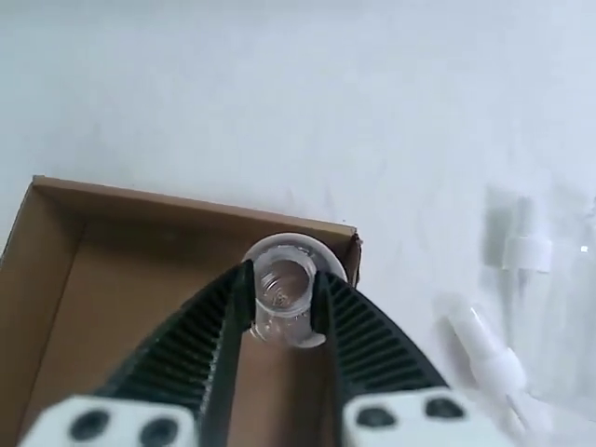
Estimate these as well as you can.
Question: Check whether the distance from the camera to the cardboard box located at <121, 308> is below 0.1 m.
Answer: No

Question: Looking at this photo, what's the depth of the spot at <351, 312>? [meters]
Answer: Approximately 0.116 m

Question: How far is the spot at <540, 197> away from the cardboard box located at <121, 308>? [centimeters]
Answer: Approximately 24.0 cm

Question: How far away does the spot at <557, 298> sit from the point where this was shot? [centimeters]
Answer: Approximately 22.3 cm

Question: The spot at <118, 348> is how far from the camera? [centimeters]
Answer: Approximately 22.4 cm

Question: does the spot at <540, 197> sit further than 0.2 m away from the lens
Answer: Yes

